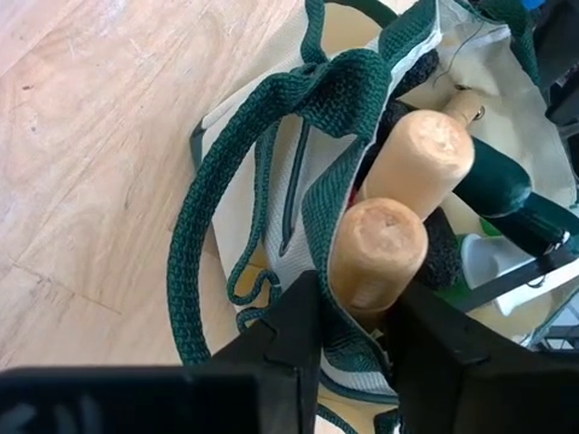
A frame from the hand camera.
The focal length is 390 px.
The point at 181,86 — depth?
9.1 inches
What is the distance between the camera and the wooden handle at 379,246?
3.0 inches
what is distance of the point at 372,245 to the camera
3.1 inches
